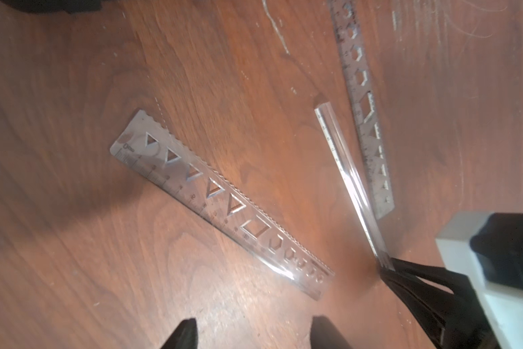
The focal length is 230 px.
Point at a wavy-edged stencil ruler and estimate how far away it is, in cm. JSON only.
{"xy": [145, 148], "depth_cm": 14.3}
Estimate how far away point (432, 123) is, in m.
0.267
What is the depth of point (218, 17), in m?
0.153
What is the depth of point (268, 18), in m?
0.168
